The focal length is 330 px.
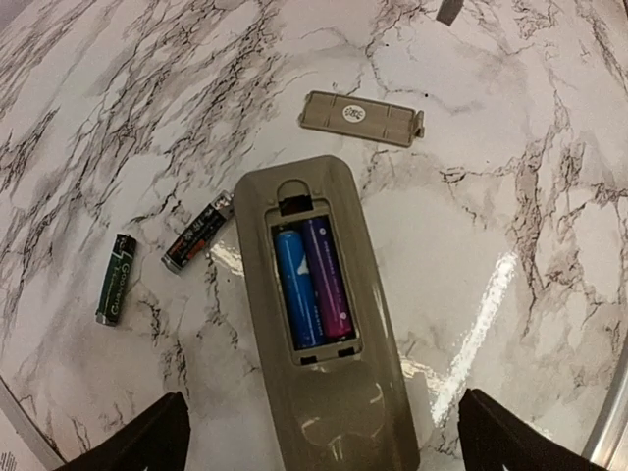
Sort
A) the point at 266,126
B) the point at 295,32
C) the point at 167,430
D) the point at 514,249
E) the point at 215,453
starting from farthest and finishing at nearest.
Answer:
1. the point at 295,32
2. the point at 266,126
3. the point at 514,249
4. the point at 215,453
5. the point at 167,430

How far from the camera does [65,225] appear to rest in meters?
0.15

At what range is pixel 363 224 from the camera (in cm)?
12.4

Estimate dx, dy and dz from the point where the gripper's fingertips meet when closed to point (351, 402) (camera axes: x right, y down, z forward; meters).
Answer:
(0.009, 0.000, 0.007)

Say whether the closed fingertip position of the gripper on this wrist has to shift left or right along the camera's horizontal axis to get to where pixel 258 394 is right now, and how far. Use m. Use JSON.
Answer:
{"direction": "left", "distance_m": 0.026}

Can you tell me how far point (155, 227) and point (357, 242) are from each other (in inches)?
3.76

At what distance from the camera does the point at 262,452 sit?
0.376 feet

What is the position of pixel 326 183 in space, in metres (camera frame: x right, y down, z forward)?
(0.002, -0.023, 0.125)

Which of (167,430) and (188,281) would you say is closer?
(167,430)

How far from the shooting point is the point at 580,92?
0.16 metres

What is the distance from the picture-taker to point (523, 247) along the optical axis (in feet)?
0.44

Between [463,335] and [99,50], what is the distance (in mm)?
309

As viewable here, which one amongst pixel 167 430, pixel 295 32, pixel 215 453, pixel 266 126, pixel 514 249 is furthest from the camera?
pixel 295 32

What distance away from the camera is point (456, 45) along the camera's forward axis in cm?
17.5

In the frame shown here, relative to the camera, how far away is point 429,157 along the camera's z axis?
15.0 cm

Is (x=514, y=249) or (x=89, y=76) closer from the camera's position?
(x=514, y=249)

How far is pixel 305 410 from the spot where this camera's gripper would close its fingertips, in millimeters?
9

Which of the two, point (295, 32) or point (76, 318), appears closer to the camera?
point (76, 318)

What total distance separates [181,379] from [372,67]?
7.30 inches

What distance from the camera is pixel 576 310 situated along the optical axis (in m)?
0.12

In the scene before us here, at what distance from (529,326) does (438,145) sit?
9.6 cm

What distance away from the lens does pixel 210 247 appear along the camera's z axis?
0.462 feet

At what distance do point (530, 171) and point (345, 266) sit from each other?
0.377ft

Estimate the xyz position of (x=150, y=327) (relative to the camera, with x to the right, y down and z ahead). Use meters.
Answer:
(-0.075, 0.037, 0.131)

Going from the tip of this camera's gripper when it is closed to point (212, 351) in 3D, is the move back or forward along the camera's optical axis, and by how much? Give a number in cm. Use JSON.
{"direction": "forward", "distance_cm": 3.4}

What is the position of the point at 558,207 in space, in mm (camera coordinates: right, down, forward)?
(123, -18, 141)

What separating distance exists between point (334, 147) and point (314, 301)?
77 mm
